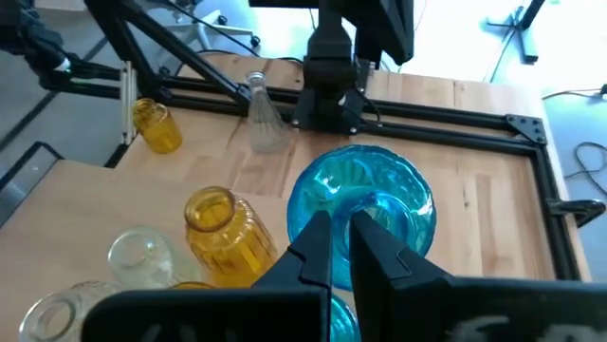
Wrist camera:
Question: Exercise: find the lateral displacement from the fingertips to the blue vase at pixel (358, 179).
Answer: right 0.8 cm

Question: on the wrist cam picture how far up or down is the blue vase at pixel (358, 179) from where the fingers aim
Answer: up 1.1 cm

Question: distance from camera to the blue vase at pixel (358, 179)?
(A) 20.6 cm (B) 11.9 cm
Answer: (B) 11.9 cm

